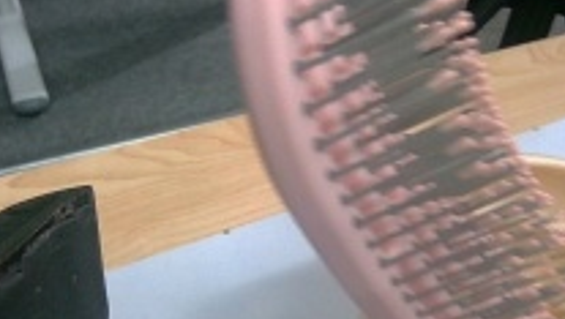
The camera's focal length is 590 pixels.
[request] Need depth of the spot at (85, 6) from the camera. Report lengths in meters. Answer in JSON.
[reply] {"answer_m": 1.59}
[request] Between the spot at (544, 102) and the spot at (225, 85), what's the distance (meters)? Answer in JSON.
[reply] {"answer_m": 1.06}
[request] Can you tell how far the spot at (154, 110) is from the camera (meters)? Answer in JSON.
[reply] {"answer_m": 1.32}
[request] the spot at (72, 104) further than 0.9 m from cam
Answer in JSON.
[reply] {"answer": true}
